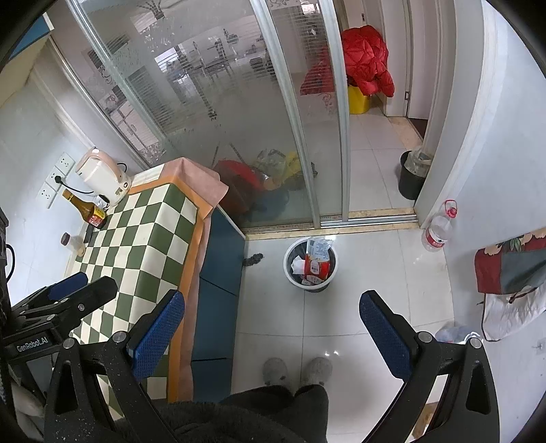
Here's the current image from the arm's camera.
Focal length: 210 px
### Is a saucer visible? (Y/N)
N

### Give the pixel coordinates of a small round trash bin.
x=311, y=264

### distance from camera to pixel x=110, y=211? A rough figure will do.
702mm

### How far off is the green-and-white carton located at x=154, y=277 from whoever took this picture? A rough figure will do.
I don't see any green-and-white carton in this image.

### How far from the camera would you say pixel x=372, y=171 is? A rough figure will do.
1396mm

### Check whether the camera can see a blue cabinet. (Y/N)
Y

